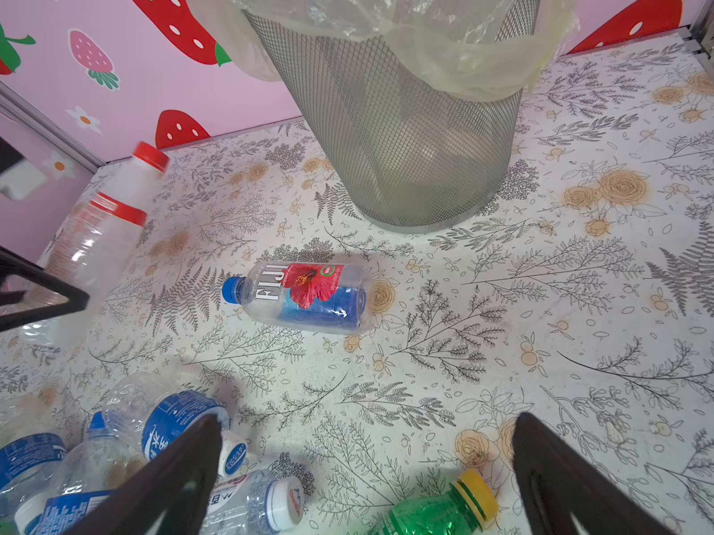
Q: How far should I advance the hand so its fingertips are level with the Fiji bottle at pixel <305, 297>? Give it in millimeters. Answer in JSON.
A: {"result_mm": 186}
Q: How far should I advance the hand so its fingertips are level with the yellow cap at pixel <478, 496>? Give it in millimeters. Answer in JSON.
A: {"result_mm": 62}
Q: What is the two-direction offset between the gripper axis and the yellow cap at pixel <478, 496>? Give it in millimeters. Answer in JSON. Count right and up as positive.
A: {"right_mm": 80, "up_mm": -150}
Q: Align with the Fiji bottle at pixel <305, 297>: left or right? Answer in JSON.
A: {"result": "left"}
